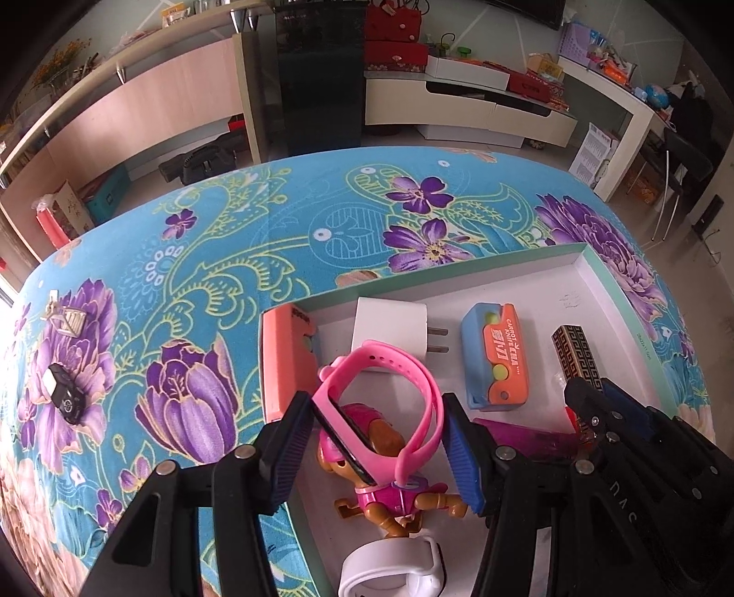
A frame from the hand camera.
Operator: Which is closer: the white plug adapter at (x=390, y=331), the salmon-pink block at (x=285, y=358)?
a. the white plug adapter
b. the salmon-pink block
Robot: b
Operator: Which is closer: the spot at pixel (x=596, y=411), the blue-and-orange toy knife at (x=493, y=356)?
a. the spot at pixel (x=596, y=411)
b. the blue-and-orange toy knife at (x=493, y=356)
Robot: a
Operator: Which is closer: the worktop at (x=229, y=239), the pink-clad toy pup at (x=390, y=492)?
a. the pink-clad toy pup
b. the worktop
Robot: a
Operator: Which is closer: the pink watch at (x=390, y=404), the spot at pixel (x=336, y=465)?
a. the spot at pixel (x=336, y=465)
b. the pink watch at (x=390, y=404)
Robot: a
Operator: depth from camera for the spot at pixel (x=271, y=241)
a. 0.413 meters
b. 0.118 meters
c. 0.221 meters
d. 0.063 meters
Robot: c
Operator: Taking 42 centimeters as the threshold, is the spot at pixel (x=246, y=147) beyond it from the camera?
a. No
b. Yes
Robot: b
